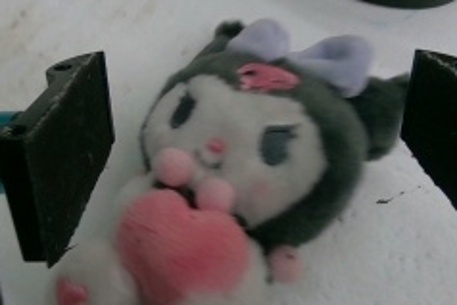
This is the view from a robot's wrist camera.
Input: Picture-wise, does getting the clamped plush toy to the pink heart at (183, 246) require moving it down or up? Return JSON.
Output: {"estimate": "down"}
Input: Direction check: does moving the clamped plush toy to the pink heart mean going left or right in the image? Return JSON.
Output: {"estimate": "left"}
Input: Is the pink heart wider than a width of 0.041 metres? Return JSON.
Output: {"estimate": false}
